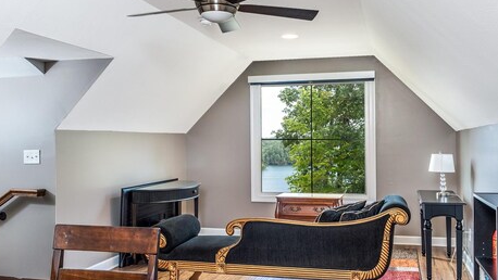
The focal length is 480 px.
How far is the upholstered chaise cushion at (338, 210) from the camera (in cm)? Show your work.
Opposite edges: (315, 219), (363, 207)
Actual span ~ 37.2 cm
Apparent span = sqrt((363 - 315)**2 + (219 - 207)**2) = 49 px
Distance from the camera = focal length * actual span / apparent span = 480 * 37.2 / 49 = 364.4 cm
